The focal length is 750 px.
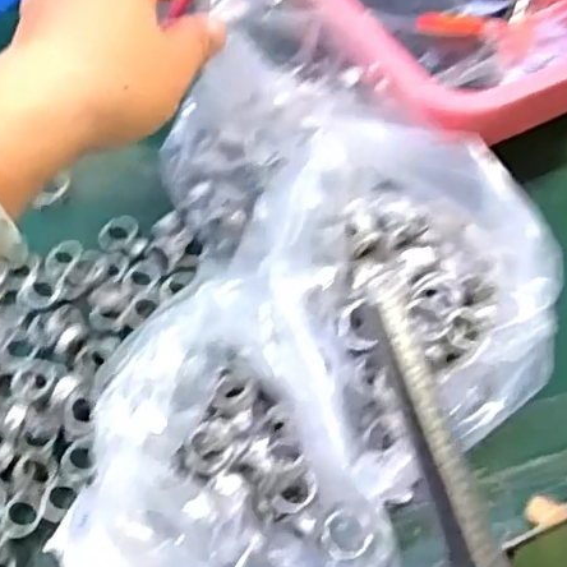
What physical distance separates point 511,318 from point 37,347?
254 mm

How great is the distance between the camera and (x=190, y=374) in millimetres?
369

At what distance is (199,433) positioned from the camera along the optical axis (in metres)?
0.34

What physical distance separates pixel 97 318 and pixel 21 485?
0.10m

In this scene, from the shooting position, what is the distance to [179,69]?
0.980 feet

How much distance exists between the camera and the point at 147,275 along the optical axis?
44.9 cm

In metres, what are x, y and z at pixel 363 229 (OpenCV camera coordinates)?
(0.043, -0.029, 0.410)

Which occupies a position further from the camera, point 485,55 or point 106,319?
point 485,55

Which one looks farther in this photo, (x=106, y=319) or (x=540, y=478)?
(x=106, y=319)

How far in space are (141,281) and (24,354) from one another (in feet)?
0.26

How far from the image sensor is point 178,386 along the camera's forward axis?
367 mm

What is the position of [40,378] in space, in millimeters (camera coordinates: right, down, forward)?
(-133, 53, 402)

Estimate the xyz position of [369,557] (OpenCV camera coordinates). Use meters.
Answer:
(0.038, 0.121, 0.328)

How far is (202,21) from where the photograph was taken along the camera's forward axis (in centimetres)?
31.9

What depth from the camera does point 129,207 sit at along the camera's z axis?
50.9 cm

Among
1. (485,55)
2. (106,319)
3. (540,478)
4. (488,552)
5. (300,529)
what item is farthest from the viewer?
(485,55)

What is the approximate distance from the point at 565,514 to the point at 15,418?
0.919 feet

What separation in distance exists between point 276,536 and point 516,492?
0.12 meters

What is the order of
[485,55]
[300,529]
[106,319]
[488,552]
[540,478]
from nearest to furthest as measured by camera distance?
[488,552] < [300,529] < [540,478] < [106,319] < [485,55]

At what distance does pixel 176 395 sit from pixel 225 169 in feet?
0.47

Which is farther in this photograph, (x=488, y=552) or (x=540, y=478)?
(x=540, y=478)

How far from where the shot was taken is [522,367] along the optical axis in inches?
12.75

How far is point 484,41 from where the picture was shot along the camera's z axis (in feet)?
1.70
